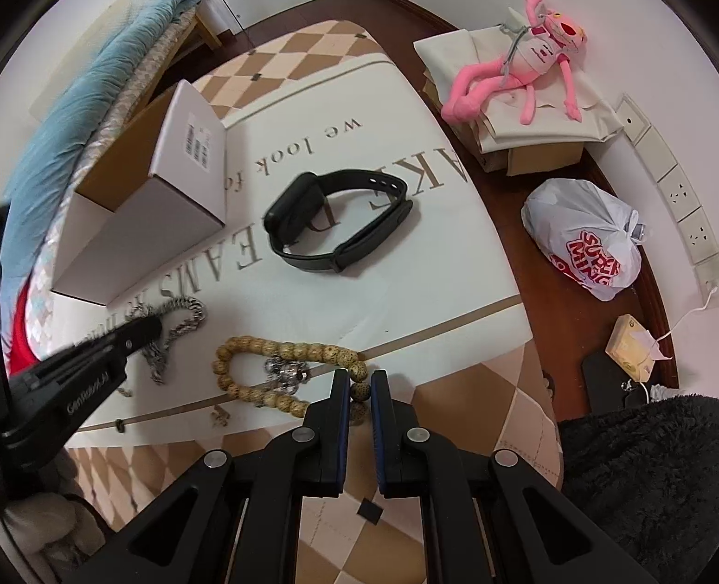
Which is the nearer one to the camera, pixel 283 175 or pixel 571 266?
pixel 283 175

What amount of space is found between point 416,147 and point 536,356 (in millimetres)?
141

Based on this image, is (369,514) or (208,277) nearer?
(369,514)

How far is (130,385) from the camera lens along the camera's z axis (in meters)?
0.175

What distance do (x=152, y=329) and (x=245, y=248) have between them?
0.299 ft

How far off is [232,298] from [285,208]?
0.069 m

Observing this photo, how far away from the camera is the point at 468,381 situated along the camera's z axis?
127 millimetres

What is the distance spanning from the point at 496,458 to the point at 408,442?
0.026 m

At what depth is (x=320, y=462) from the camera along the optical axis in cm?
6.8

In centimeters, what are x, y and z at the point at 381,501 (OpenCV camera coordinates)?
(1.2, 10.9, 12.0)

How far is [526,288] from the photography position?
0.537 m

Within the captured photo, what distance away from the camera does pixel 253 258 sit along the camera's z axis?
0.169m

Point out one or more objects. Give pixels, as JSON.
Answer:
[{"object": "bead bracelet", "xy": [288, 352]}]

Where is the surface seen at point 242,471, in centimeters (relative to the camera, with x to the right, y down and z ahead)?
(-3.2, 4.9, 6.2)

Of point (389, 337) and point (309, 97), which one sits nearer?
point (389, 337)

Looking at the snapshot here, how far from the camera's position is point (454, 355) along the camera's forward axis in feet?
0.431

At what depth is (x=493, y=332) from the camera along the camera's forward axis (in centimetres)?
12.9

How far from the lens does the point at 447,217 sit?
148 mm
